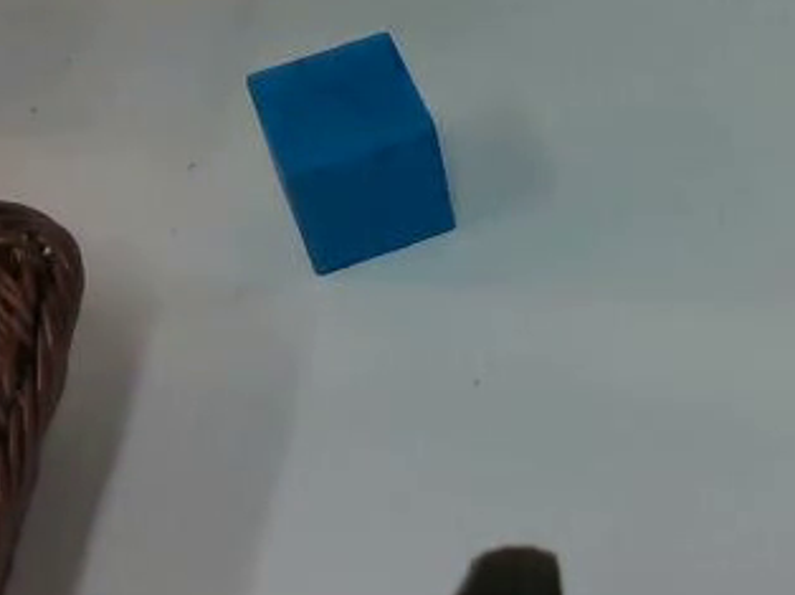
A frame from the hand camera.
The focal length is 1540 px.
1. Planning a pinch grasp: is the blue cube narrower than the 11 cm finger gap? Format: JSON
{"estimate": true}
